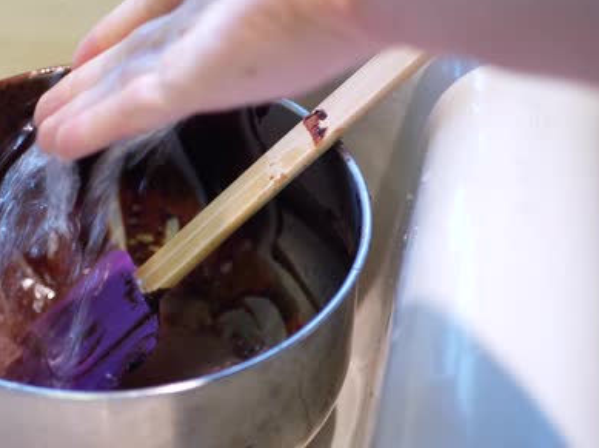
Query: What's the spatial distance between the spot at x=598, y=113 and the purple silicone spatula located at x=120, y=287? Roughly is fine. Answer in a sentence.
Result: Taking depth into account, the spot at x=598, y=113 and the purple silicone spatula located at x=120, y=287 are 8 inches apart.
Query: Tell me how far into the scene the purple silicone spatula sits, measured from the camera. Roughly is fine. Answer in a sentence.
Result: The purple silicone spatula is at a depth of 21 inches.
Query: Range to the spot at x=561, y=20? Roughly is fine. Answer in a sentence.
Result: The estimated depth of the spot at x=561, y=20 from the camera is 14 inches.
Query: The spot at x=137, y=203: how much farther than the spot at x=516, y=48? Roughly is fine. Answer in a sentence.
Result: Seen from the camera, the spot at x=137, y=203 lies further off than the spot at x=516, y=48 by about 10 inches.
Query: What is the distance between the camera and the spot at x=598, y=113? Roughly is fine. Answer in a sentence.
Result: The spot at x=598, y=113 appears at a camera distance of 20 inches.
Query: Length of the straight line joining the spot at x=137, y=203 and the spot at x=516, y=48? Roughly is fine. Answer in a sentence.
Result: The estimated distance from the spot at x=516, y=48 to the spot at x=137, y=203 is 11 inches.
